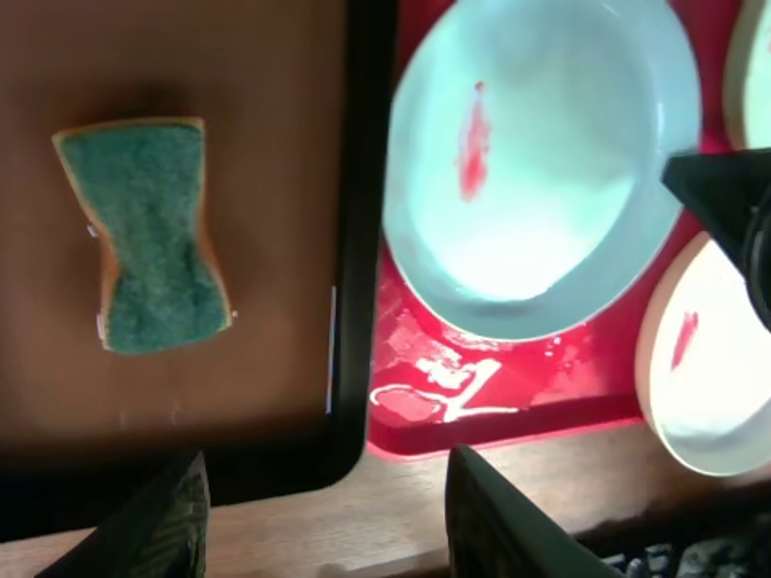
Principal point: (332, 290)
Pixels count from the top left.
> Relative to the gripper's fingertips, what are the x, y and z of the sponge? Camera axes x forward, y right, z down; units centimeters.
(9.9, -7.4, -8.2)
